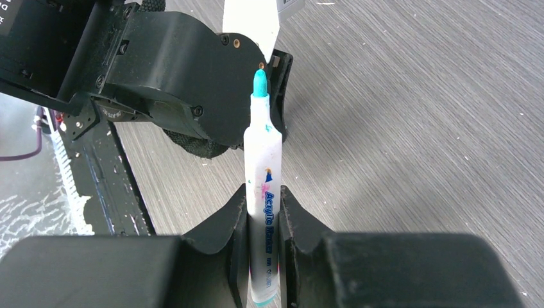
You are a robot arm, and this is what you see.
From where the picture was taken, point (156, 36) is about eleven centimetres away.
From the viewpoint of this photo, point (464, 40) is thirty centimetres away.
The real-world distance between point (156, 36) and point (464, 40) is approximately thirty-three centimetres.
Seen from the camera, point (334, 88) lies at a depth of thirty-four centimetres.
The distance from the camera to point (62, 195) is forty-seven centimetres.
